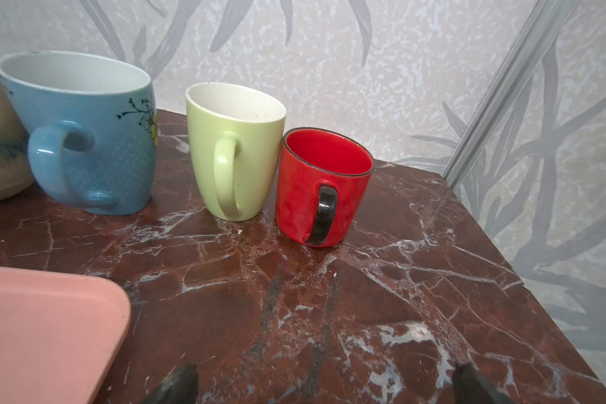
Before approaching the mug at (81, 99), how far must I move horizontally and vertically to be lined up? Report lengths in centimetres. Tell me briefly.
Approximately 14.8 centimeters to the left and 8.3 centimeters up.

Quick check: fingertips to the mug at (81, 99), along the approach axis, how far? Report lengths in centimetres. Tell me briefly.
That'd be 11.7 centimeters.

From the wrist camera view, how far is the pink tray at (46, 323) from the fingertips? Report lengths in centimetres. Tell me briefly.
17.6 centimeters, roughly.

